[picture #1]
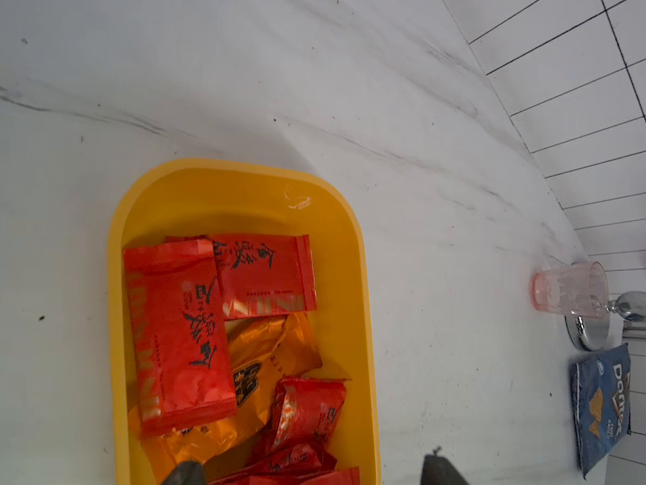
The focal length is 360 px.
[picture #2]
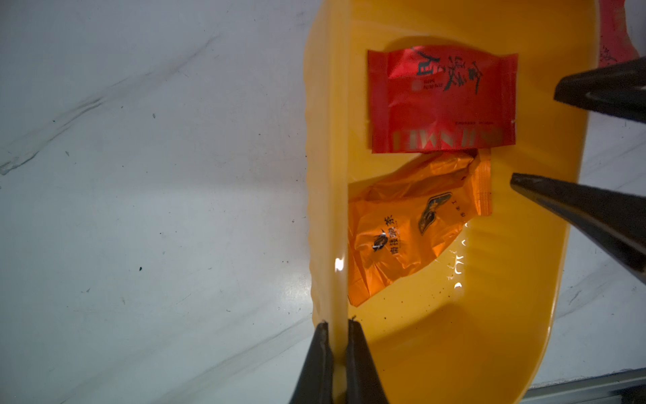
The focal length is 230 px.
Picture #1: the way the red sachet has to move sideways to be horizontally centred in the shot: right.
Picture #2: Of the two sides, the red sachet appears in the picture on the right.
